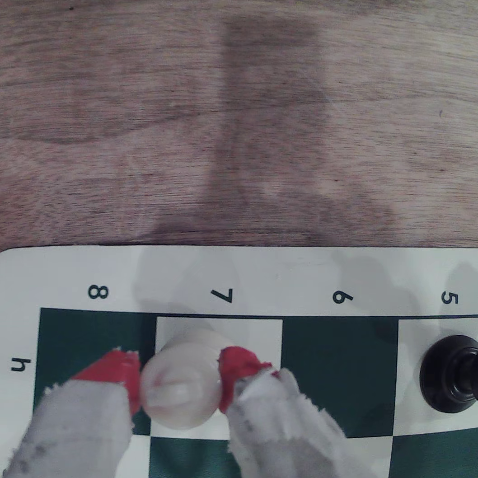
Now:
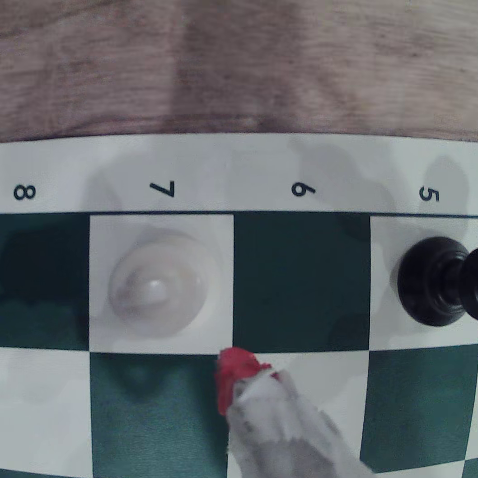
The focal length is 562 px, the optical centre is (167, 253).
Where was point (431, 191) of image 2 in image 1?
[451, 295]
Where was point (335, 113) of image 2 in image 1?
[372, 227]
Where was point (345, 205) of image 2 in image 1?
[377, 310]
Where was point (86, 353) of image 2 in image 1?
[147, 438]
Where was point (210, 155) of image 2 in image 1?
[264, 266]
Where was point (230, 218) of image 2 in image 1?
[280, 322]
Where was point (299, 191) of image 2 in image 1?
[339, 298]
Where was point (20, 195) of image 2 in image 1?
[94, 294]
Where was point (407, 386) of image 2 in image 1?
[425, 463]
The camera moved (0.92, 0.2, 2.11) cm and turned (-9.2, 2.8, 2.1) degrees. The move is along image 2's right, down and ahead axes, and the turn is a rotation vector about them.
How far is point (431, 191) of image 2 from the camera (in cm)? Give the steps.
Match in image 1: (451, 295)
Lens distortion: too large to triangulate
Depth ≈ 14.0 cm
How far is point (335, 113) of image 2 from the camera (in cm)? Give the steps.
Match in image 1: (372, 227)
Lens distortion: too large to triangulate
Depth ≈ 14.4 cm
